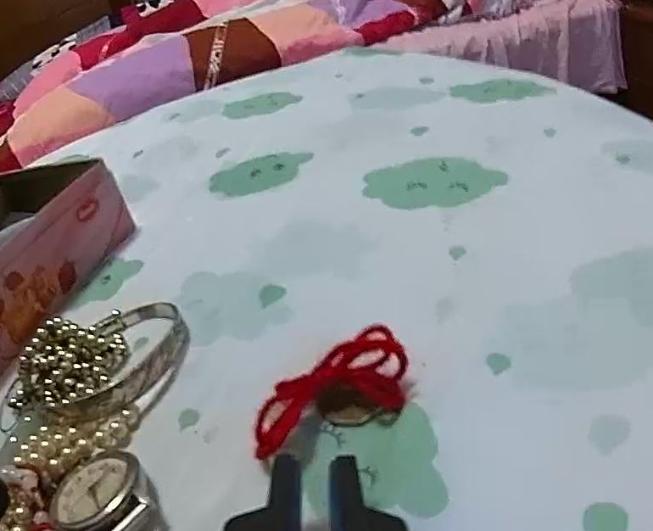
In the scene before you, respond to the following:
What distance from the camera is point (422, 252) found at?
0.206m

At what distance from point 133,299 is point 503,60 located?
1.153 meters

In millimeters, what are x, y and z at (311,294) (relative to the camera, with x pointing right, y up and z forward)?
(-6, -11, 202)

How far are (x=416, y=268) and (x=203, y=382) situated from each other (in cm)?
9.1

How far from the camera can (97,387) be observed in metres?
0.178

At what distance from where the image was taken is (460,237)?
0.681 feet

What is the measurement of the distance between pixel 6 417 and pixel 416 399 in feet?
0.559

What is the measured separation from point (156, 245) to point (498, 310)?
181 millimetres

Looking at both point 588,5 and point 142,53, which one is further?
point 588,5

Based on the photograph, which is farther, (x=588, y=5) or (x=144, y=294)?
(x=588, y=5)

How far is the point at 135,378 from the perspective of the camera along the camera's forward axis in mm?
182

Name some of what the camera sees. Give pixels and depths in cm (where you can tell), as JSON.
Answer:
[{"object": "red cord", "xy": [346, 381]}, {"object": "bed", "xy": [320, 8], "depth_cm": 111.4}]

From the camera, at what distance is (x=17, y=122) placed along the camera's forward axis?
3.035ft

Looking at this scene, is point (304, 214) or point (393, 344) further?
point (304, 214)

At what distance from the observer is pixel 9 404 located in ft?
0.625

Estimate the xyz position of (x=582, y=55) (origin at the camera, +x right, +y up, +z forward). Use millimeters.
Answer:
(694, 595, 1221)

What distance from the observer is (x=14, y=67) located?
2.685 m

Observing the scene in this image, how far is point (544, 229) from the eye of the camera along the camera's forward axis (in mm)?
197
